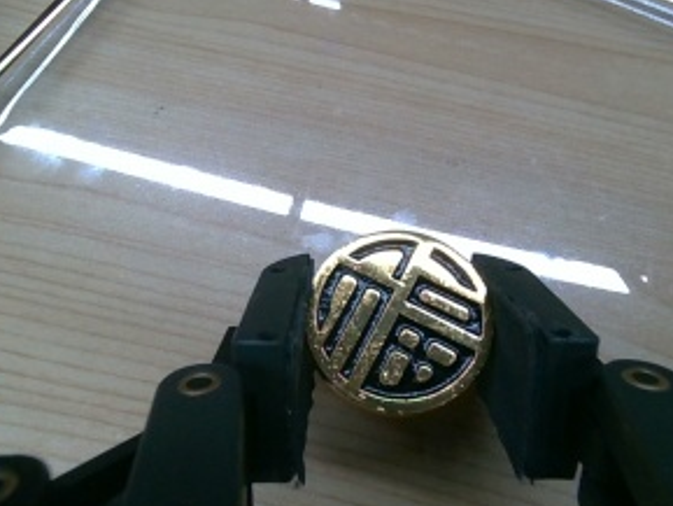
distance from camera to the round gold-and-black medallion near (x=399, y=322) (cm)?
About 8.4 centimetres
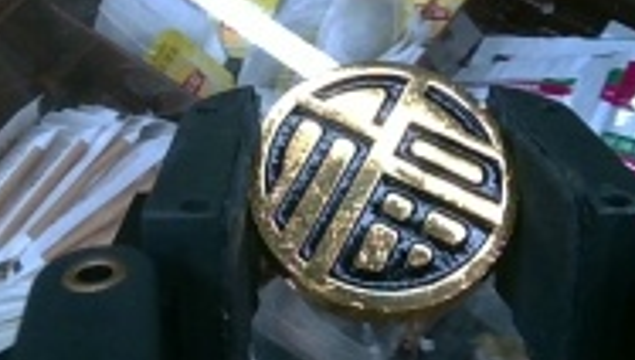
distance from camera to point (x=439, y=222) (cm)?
About 8.8 centimetres
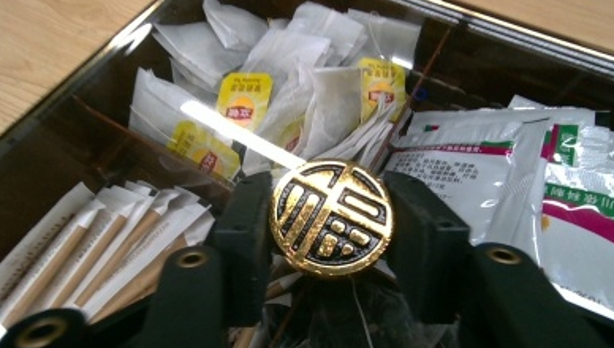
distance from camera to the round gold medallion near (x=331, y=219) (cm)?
About 8.6 centimetres
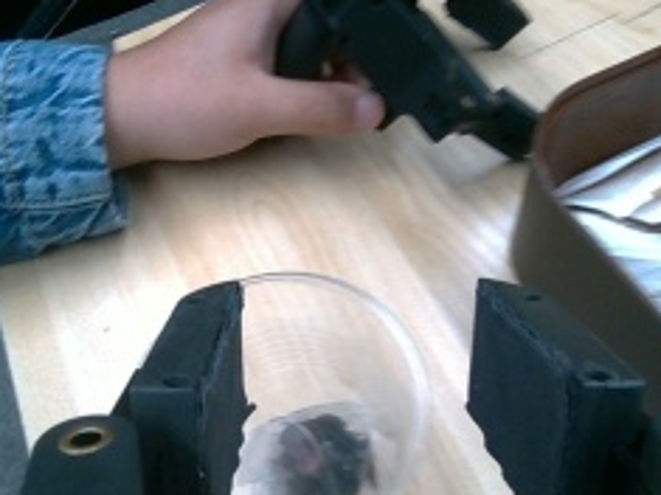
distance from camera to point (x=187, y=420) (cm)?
About 6.9 centimetres
